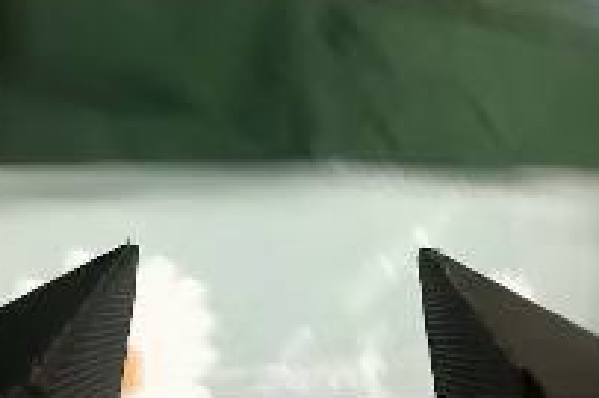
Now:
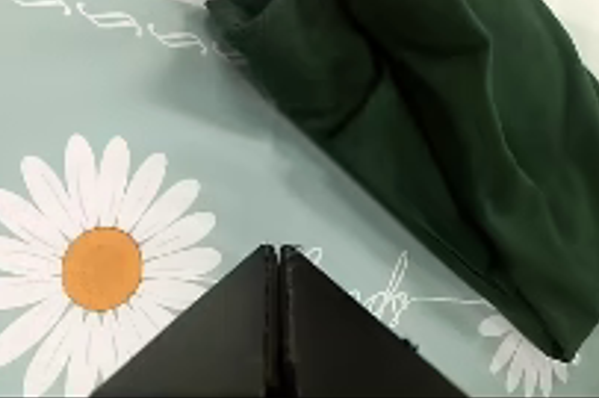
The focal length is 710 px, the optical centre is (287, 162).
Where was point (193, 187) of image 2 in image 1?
[202, 293]
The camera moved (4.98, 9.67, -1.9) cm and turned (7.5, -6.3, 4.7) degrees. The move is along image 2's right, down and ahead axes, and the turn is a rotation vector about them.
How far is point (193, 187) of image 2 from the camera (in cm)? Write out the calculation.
Same point in image 1: (202, 293)
Lens distortion: small
Corrected for the turn = (202, 293) rotated by (-7.5, 6.3, -4.7) degrees = (294, 394)
Shift in y = 394 − 187 = 207 px
Pixels from centre = 394 − 162 = 232 px
Depth = (focal length × move down − pixels from centre × move ahead) / shift = (710 × 9.67 − 232 × (-1.9)) / 207 = (6865.7 − (-440.8)) / 207 = 7306.5 / 207 = 35.3 cm
